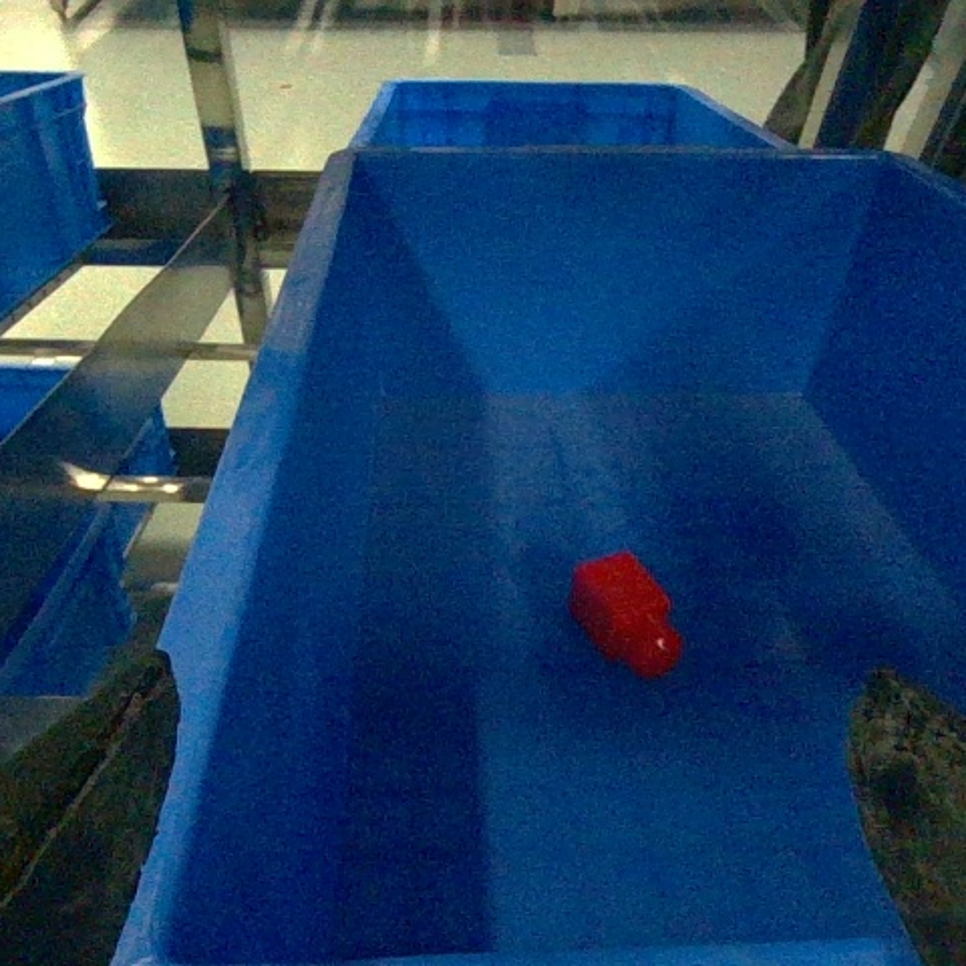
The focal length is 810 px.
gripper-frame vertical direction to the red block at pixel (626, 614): down
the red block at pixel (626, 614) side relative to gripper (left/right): right
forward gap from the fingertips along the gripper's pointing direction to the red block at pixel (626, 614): 8.6 inches
